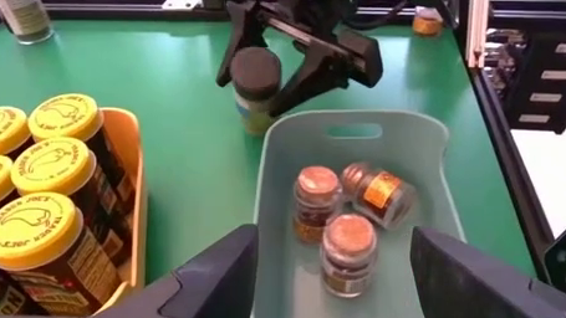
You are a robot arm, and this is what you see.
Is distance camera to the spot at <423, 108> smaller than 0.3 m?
No.

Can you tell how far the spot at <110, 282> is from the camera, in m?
~0.272 m.

